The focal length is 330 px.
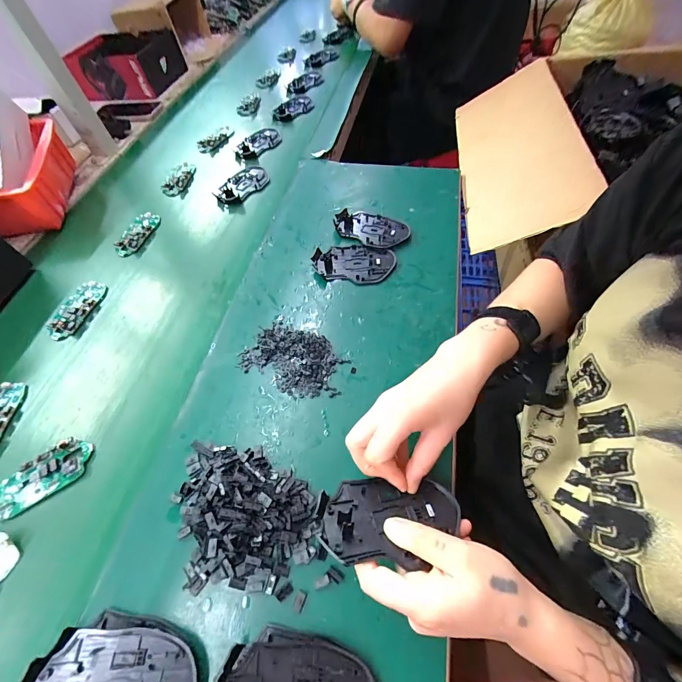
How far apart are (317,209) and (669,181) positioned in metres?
0.437

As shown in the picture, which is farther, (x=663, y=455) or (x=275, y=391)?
(x=275, y=391)

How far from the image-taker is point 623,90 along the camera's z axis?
0.637 m

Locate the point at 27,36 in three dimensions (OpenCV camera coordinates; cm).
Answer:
(-50.5, -48.9, 52.2)

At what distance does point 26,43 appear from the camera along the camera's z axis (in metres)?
0.531

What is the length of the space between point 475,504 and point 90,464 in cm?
43.5

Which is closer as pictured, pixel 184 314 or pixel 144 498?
pixel 144 498

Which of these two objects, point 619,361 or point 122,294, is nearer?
point 619,361

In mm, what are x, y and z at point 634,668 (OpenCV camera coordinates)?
(197, 219, 222)

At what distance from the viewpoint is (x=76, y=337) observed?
45.4 cm

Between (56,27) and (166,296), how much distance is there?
4.523ft

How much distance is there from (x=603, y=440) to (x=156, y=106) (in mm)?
1064

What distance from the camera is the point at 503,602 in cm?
22.0

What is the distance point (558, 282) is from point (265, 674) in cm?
44.2

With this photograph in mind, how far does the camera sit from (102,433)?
367mm

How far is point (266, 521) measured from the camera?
0.961 ft

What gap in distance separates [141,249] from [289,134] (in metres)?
0.400

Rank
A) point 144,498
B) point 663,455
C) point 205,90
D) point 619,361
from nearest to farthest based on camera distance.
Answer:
point 663,455, point 619,361, point 144,498, point 205,90

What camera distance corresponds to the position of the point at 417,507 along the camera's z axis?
0.906 ft

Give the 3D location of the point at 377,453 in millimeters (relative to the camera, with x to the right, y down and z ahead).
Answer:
(29, 90, 264)

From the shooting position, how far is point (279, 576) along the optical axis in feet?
0.921

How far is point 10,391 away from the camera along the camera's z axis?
0.399 metres

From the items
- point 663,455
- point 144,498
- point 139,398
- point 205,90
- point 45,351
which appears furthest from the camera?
point 205,90
